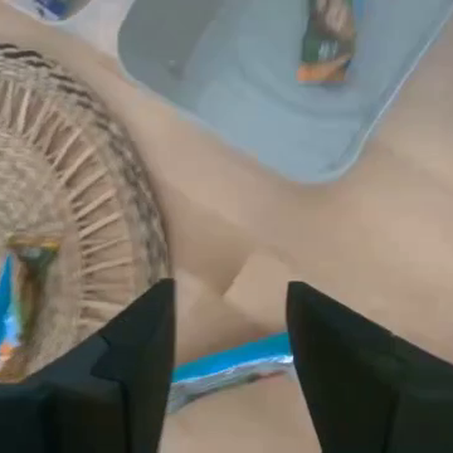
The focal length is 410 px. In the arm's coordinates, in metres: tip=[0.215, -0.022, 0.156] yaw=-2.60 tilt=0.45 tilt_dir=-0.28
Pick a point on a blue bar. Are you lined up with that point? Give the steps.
Blue bar: at (228, 369)
Where the gripper would land: (293, 245)
Gap right in the image ≈ -0.036 m
Gap up in the image ≈ -0.075 m
Image right, in the arm's axes = (cos(yaw), sin(yaw)) = (cos(-2.60), sin(-2.60)) = (-0.857, -0.516)
Image up, in the arm's axes = (-sin(yaw), cos(yaw)) = (0.516, -0.857)
Move = gap right * image right + gap up * image up = -0.036 * (-0.857, -0.516) + (-0.075) * (0.516, -0.857) = (-0.008, 0.083) m
New position = tip + move = (0.215, -0.022) + (-0.008, 0.083) = (0.207, 0.061) m
Length of the move = sqrt((-0.008)^2 + 0.083^2) = 0.083 m
Lined up (within 0.02 m)? 0.083 >= 0.02, so no
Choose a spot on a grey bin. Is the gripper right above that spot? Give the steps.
Grey bin: at (273, 102)
Where the gripper would land: (293, 245)
Gap right in the image ≈ -0.013 m
Gap up in the image ≈ 0.092 m
Image right, in the arm's axes = (cos(yaw), sin(yaw)) = (cos(-2.60), sin(-2.60)) = (-0.857, -0.516)
Image up, in the arm's axes = (-sin(yaw), cos(yaw)) = (0.516, -0.857)
Move = gap right * image right + gap up * image up = -0.013 * (-0.857, -0.516) + 0.092 * (0.516, -0.857) = (0.059, -0.072) m
New position = tip + move = (0.215, -0.022) + (0.059, -0.072) = (0.274, -0.094) m
Length of the move = sqrt(0.059^2 + (-0.072)^2) = 0.093 m
Lined up (within 0.02 m)? 0.093 >= 0.02, so no
